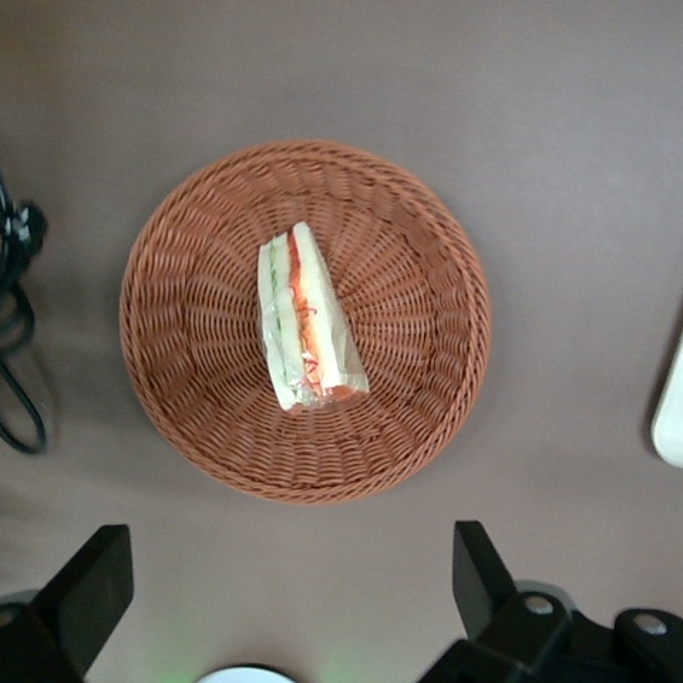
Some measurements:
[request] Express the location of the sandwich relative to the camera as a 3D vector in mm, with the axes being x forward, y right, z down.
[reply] (379, -36, 2)
